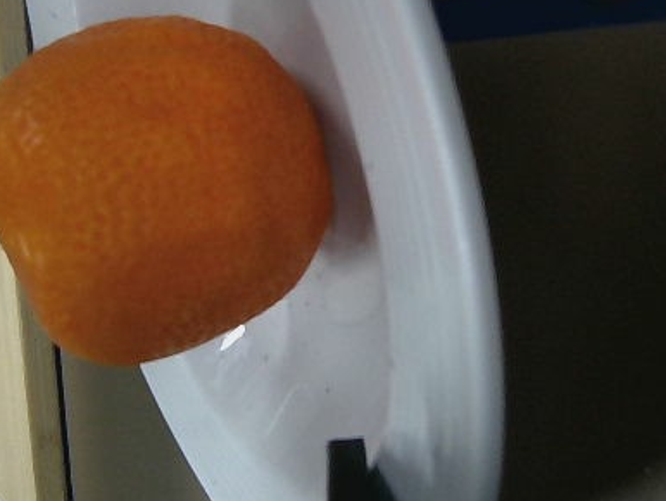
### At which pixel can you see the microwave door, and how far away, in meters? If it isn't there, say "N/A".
N/A

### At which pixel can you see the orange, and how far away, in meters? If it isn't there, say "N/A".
(150, 192), 0.15 meters

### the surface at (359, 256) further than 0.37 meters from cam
nope

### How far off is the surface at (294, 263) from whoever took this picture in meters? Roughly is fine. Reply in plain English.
The camera is 0.17 meters from the surface at (294, 263).

